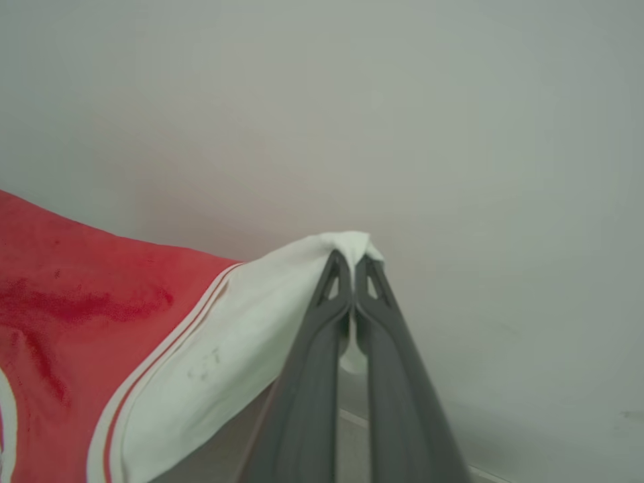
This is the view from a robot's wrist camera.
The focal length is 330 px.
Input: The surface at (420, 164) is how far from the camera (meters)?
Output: 0.298 m
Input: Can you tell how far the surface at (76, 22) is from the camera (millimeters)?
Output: 330 mm
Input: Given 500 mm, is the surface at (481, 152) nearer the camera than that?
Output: Yes
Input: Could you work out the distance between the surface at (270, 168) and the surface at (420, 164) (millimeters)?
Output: 158 mm
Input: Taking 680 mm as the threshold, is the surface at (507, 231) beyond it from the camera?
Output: No
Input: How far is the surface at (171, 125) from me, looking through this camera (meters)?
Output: 0.364 m
